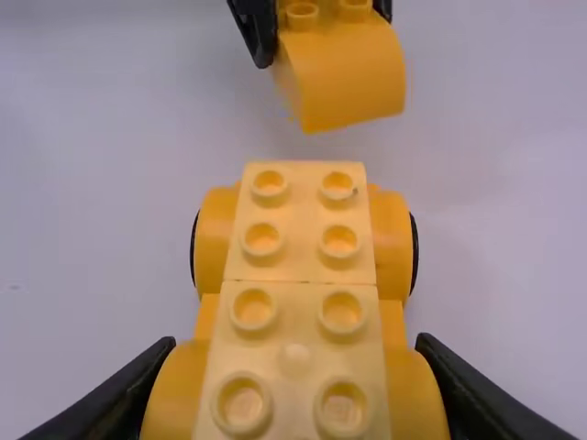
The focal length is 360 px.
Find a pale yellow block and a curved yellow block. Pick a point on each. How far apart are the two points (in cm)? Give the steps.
Pale yellow block: at (296, 364), depth ≈ 6.4 cm
Curved yellow block: at (339, 69), depth ≈ 9.7 cm
Gap in the image plane ≈ 6.8 cm
Depth gap = 9.7 - 6.4 = 3.3 cm
Straight-line distance = √(gap in the image plane² + depth gap²) = √(6.8² + 3.3²) = 7.6 cm
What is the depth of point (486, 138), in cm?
16.1
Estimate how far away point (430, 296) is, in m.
0.11
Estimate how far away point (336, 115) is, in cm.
10.3
